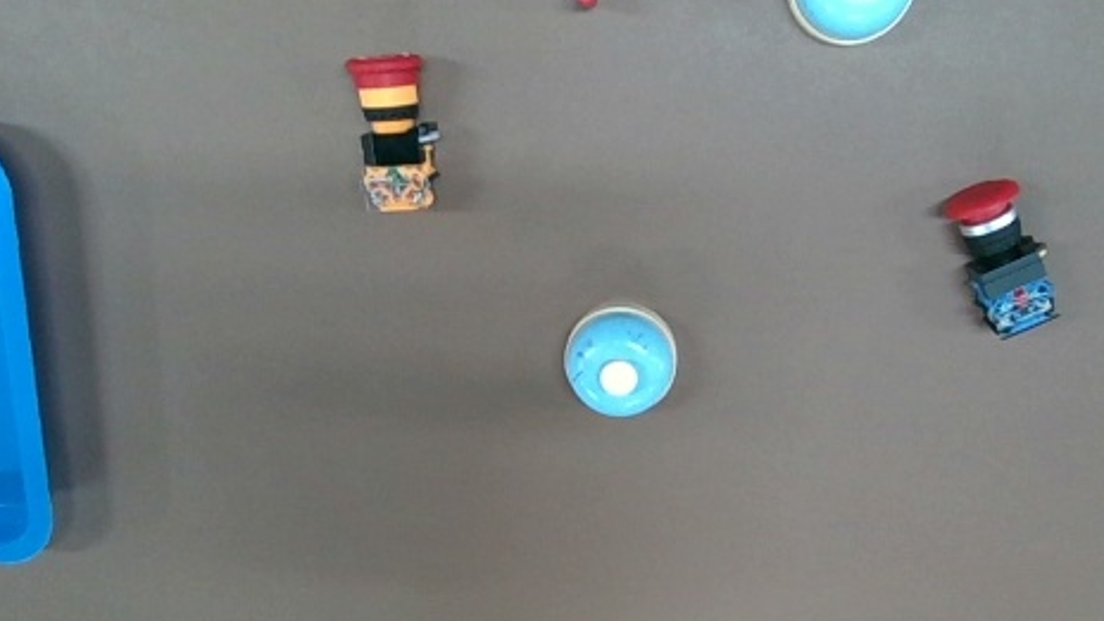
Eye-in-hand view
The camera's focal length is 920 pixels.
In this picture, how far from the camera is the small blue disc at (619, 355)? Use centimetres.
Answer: 49.2 centimetres
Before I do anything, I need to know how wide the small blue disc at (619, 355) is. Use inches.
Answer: 2.3 inches
